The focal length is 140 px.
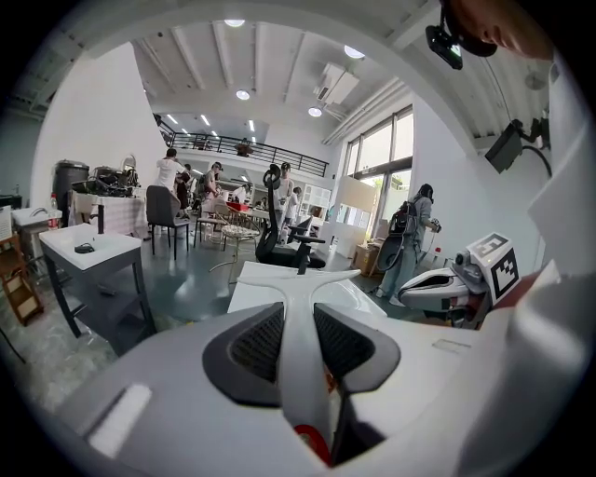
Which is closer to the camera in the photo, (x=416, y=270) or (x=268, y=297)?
(x=268, y=297)

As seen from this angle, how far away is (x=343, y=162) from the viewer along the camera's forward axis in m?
5.589

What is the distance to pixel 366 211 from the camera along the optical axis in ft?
10.981

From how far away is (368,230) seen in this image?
361.6cm

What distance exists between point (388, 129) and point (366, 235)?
11.158ft

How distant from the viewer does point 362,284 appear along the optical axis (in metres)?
2.026

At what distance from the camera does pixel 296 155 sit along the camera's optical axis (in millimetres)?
6045

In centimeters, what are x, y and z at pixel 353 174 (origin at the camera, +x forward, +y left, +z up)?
(483.6, -212.1, 232.7)

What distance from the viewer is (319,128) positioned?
5.813m

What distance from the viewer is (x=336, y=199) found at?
129.19 inches

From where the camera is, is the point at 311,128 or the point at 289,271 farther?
the point at 311,128

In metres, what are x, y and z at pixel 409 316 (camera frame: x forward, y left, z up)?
(1.248, -1.310, -0.937)

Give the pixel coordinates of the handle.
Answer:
[300, 303]

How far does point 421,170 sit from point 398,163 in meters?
0.941

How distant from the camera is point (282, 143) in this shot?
5822 millimetres

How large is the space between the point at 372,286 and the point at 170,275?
2.663m

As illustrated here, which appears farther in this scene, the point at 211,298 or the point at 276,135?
the point at 276,135

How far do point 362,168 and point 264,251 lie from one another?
4.969m
